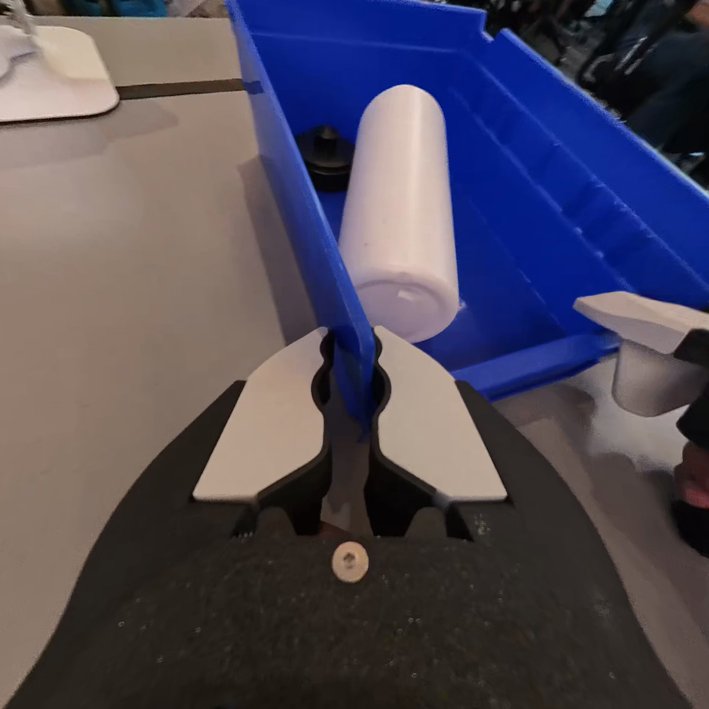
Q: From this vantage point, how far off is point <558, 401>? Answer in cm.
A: 20.6 centimeters
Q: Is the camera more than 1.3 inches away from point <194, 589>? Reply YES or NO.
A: YES
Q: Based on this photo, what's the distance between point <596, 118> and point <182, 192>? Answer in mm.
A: 297 millimeters
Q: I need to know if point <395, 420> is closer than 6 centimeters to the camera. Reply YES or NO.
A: NO
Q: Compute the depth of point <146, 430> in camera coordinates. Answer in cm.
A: 15.7 centimeters
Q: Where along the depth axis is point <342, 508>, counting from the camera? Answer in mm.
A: 155 millimeters
